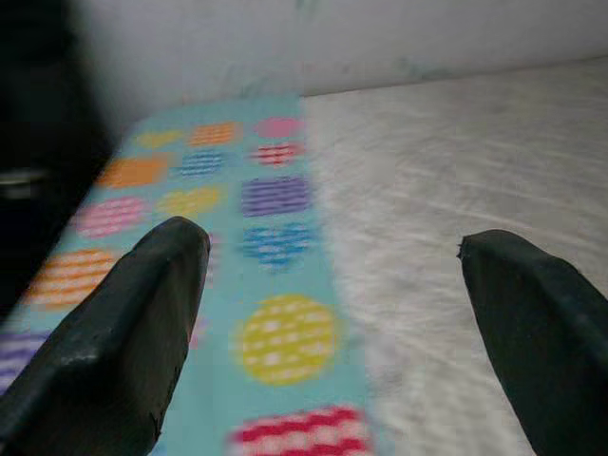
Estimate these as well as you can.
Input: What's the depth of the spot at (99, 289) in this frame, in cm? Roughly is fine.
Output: 7
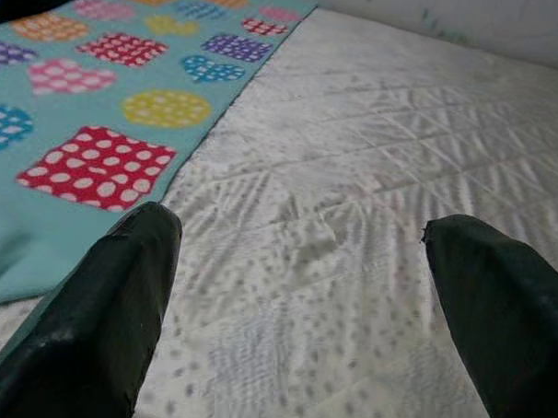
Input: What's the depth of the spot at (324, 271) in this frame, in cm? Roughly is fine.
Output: 38
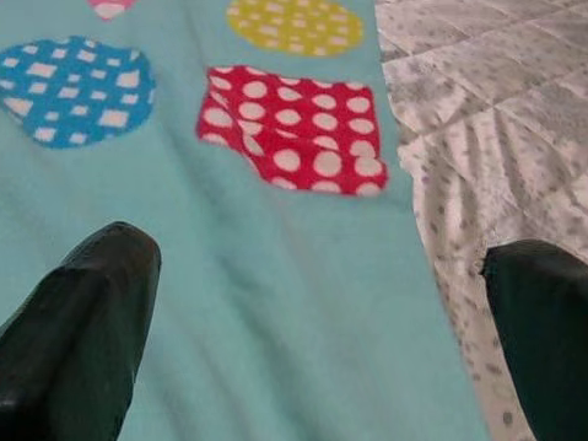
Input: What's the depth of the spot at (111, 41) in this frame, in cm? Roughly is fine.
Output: 40
